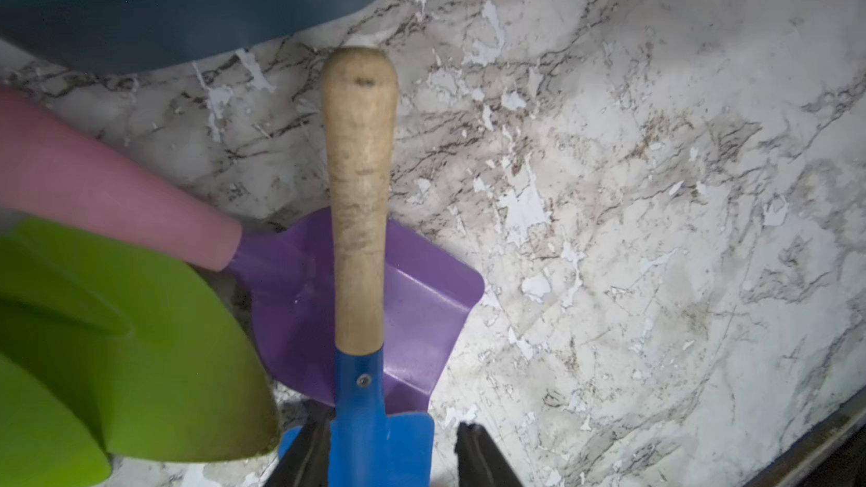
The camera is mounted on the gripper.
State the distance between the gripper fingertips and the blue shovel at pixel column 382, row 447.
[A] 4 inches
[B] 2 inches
[B] 2 inches
